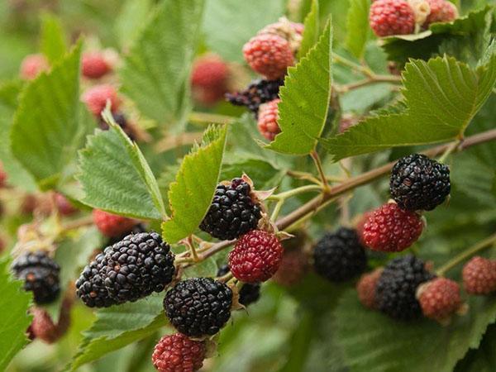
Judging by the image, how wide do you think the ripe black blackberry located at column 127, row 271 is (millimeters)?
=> roughly 17 millimeters
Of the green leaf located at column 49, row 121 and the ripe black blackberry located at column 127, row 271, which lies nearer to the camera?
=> That's the ripe black blackberry.
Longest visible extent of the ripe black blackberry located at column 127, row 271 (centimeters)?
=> My estimate is 2.9 centimeters.
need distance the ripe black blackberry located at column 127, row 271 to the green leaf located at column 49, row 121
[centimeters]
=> Looks like 12.4 centimeters.
